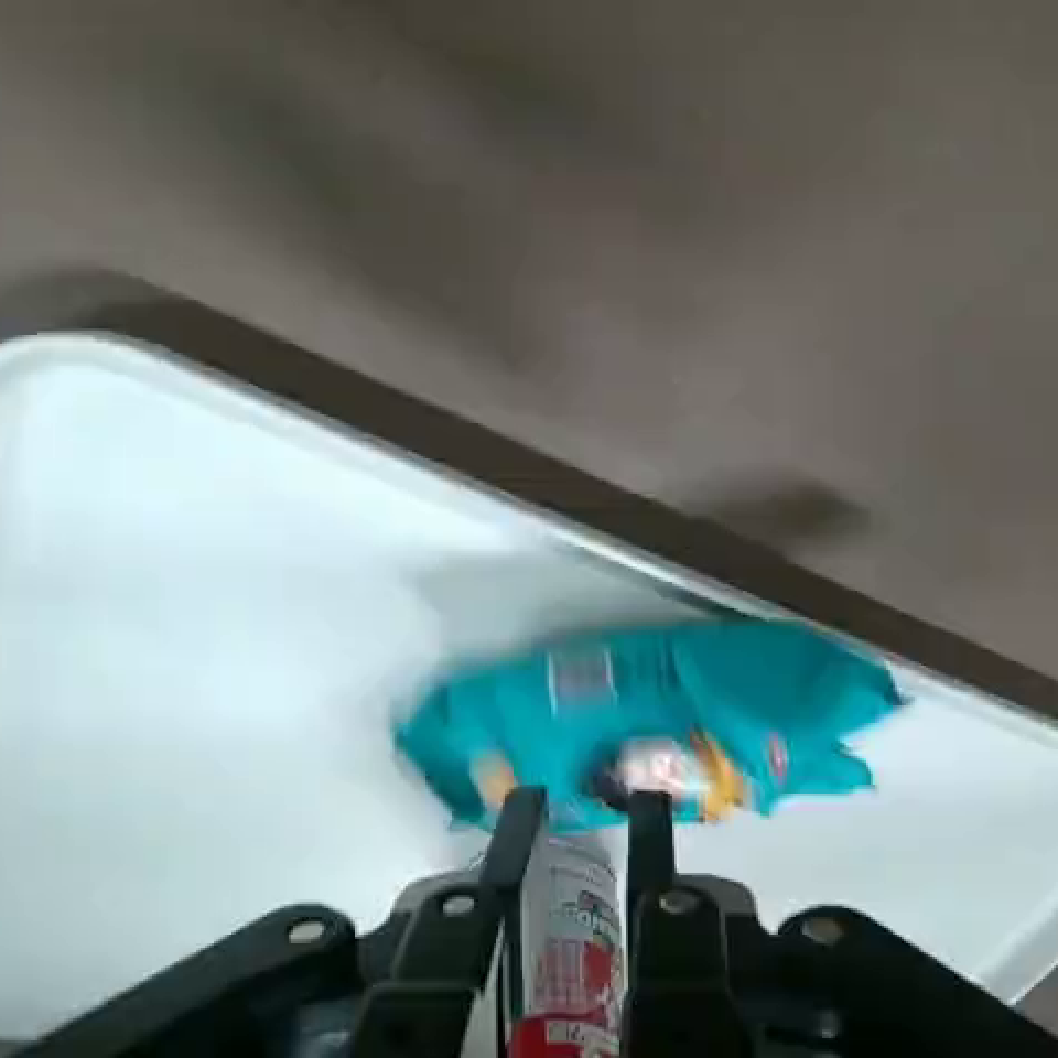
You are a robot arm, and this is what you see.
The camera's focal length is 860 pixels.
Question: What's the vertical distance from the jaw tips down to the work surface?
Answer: 0.076 m.

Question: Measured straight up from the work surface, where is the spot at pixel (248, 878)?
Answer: 0.000 m.

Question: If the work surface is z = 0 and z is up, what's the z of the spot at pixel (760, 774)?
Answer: 0.044 m.

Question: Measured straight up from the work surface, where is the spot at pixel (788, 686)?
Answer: 0.031 m.

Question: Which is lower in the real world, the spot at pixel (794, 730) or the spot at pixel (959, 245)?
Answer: The spot at pixel (959, 245).

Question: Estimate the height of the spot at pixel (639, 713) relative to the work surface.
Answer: 0.031 m.

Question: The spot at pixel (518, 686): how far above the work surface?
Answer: 0.016 m.

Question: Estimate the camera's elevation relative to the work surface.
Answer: 0.186 m.

